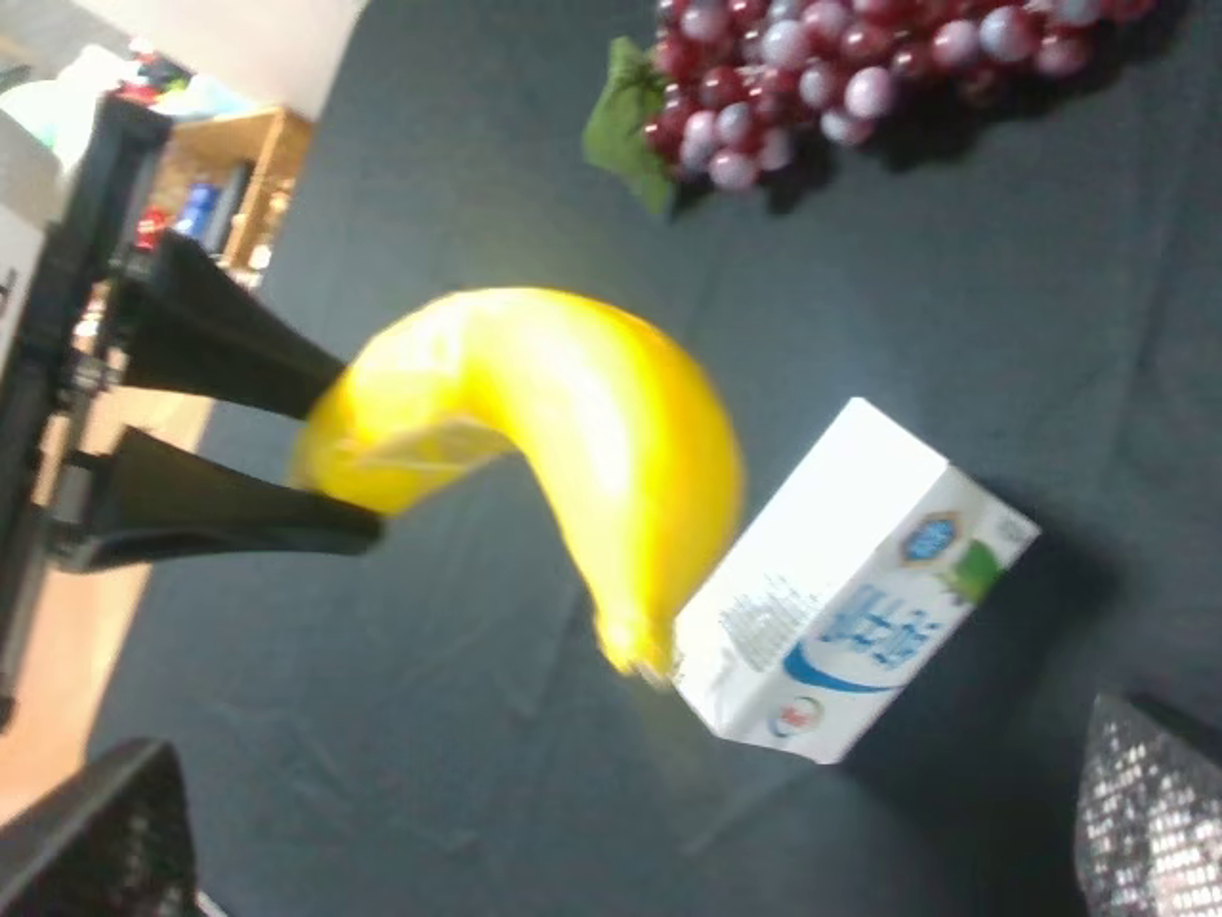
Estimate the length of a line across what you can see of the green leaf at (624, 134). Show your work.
Physical size ≈ 6.6 cm
Endpoints: (614, 41), (630, 189)
Apparent size = √((630 − 614)² + (189 − 41)²) = 149 px
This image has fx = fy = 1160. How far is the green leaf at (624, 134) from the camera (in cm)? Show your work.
Depth = focal length × physical size / apparent size = 1160 × 6.6 / 149 = 51.4 cm
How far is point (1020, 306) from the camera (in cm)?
41.2
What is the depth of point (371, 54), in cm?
81.5
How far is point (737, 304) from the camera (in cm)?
50.2
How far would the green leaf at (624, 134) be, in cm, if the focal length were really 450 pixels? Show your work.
Depth = focal length × physical size / apparent size = 450 × 6.6 / 149 = 19.9 cm
